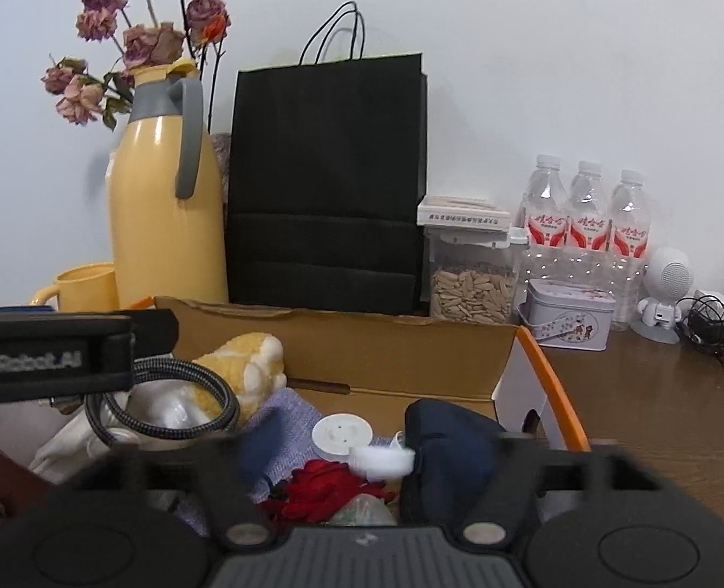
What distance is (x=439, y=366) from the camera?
1.024ft

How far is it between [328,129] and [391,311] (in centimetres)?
23.4

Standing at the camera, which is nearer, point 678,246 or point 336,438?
point 336,438

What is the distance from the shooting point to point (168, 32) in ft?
1.226

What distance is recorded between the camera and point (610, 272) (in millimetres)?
467

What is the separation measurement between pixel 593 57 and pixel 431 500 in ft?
1.966

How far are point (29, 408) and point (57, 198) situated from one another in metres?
0.786

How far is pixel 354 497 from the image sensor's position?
0.152m

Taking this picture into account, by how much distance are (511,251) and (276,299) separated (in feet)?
0.982

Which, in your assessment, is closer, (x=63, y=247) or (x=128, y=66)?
(x=128, y=66)

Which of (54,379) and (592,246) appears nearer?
(54,379)

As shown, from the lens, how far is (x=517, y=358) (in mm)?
279

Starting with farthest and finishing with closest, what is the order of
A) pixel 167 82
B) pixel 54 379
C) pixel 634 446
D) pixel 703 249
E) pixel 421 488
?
pixel 703 249
pixel 167 82
pixel 634 446
pixel 421 488
pixel 54 379

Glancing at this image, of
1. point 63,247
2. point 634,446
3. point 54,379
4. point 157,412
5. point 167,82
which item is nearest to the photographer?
point 54,379

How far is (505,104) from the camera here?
0.492m

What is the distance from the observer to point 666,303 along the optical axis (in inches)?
17.93

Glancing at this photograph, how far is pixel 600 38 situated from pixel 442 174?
33.5 cm

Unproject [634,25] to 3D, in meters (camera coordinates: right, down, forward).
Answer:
(0.403, -0.415, 0.397)

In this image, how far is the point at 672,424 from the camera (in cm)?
26.7

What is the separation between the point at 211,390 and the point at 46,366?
0.148 m

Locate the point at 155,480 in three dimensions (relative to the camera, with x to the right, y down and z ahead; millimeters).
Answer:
(-43, 38, 69)

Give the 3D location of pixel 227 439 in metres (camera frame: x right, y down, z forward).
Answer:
(-0.032, 0.034, 0.088)

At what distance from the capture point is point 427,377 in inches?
12.46
